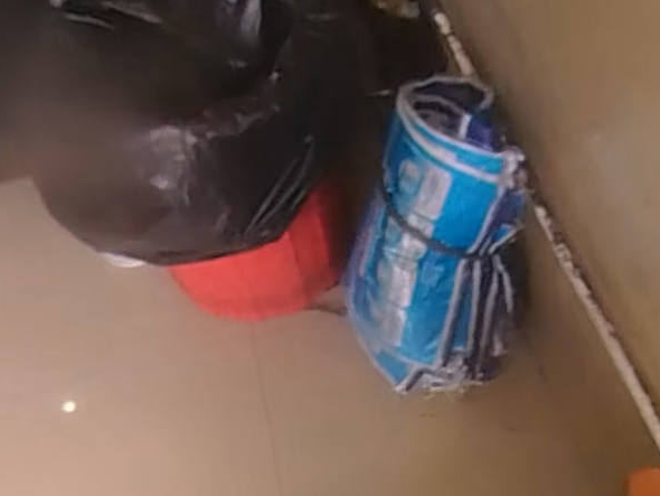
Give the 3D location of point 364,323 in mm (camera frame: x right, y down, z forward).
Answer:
(63, 136, 1339)

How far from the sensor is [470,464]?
1.309 meters

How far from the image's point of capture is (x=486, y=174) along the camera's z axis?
106.0cm

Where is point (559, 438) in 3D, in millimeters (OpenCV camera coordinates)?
(412, 341, 1267)

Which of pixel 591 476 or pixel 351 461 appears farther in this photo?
pixel 351 461

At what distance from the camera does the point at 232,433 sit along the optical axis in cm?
146.8

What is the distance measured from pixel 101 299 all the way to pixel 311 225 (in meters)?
0.492

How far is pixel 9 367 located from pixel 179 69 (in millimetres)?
692

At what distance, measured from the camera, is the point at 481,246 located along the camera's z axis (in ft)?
3.810

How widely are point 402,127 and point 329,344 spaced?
0.534 metres

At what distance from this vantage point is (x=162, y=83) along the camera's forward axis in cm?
140.2

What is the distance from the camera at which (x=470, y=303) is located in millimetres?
1217

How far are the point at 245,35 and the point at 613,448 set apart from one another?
0.971 metres

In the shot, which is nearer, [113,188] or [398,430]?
[113,188]

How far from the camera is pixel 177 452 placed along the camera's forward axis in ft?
4.768

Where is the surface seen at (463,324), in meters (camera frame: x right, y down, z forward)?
(0.225, 0.127, 1.220)

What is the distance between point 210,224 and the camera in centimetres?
118.4

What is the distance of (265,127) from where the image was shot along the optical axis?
1.134 meters

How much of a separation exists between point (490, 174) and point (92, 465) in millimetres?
937

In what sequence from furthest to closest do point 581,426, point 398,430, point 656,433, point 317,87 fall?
point 398,430 → point 581,426 → point 317,87 → point 656,433

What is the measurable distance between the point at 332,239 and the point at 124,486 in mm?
607

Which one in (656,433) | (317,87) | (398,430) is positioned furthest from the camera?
(398,430)

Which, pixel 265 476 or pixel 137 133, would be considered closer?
pixel 137 133
